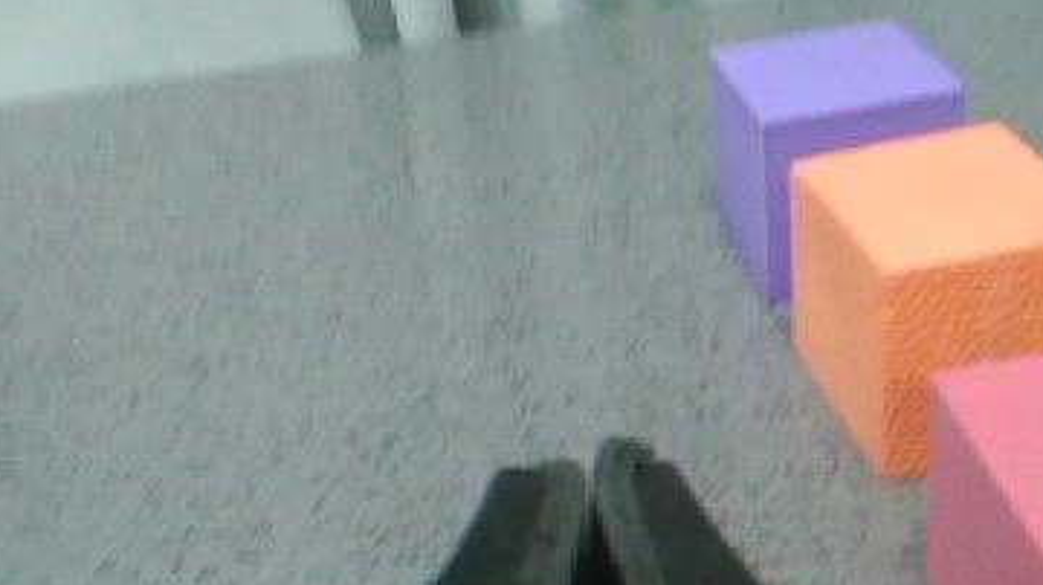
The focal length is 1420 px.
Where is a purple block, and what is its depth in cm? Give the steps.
Position in the image: (832, 88)
Edge pixels: (720, 204), (897, 24)
Apparent span = sqrt((897 - 720)^2 + (204 - 24)^2) = 252 px
Actual span ≈ 8.0 cm
Depth = focal length * actual span / apparent span = 1420 * 8.0 / 252 = 45.1 cm
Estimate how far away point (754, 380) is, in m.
0.396
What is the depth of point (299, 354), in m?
0.431
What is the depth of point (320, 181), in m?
0.539
